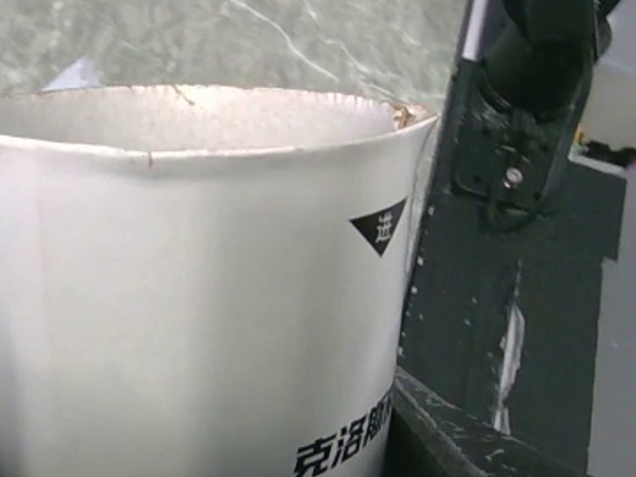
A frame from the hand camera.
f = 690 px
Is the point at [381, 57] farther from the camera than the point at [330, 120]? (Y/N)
Y

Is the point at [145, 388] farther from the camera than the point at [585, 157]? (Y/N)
N

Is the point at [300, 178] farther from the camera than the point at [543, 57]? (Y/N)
N

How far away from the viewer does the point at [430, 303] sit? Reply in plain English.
The point at [430, 303] sits about 428 mm away.

